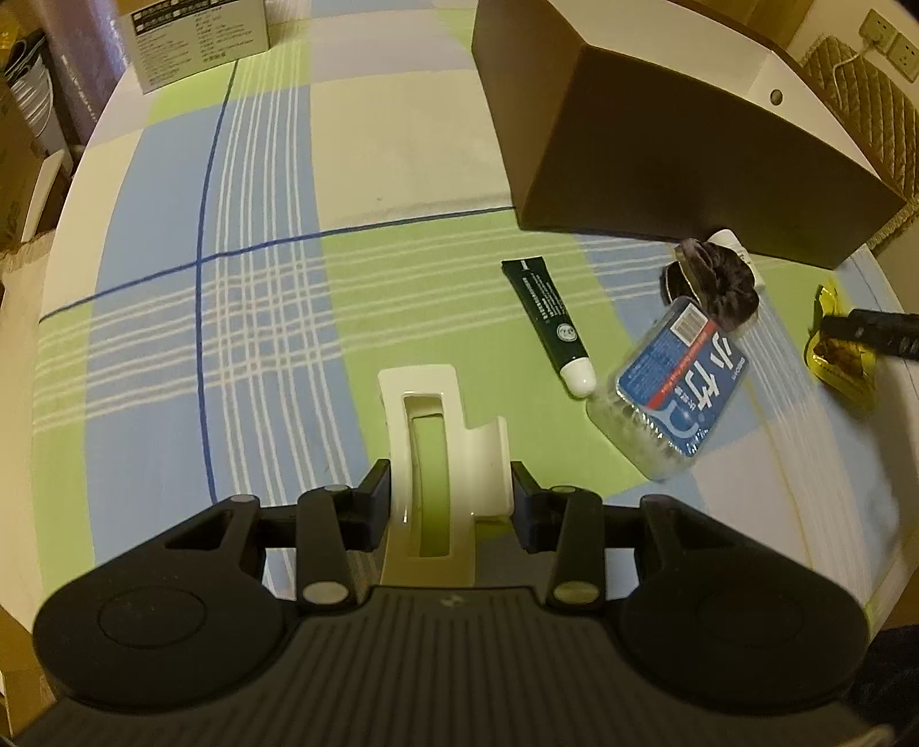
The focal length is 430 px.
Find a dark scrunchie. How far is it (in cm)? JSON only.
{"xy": [717, 282], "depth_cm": 21.3}
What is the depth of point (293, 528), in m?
0.091
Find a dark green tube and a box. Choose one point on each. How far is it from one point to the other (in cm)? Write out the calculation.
Dark green tube: at (546, 313), depth ~ 20.4 cm
Box: at (660, 154), depth ~ 18.3 cm
Gap in the image plane ~ 10.4 cm
Depth gap = 20.4 - 18.3 = 2.1 cm
Total distance = sqrt(gap in the image plane**2 + depth gap**2) = sqrt(10.4**2 + 2.1**2) = 10.6 cm
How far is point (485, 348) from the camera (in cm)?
20.4
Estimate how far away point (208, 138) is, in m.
0.243
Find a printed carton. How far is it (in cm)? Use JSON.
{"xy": [195, 45], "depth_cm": 25.0}
